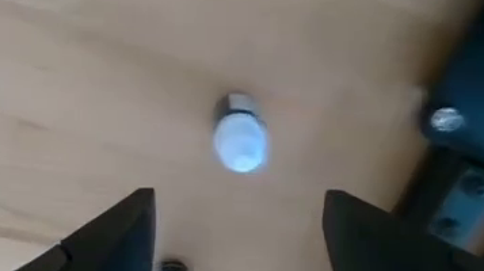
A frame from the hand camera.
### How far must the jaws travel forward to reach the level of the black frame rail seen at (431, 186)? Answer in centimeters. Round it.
7 centimeters

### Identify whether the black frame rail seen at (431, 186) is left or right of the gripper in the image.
right

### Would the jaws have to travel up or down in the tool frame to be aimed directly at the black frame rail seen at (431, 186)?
down

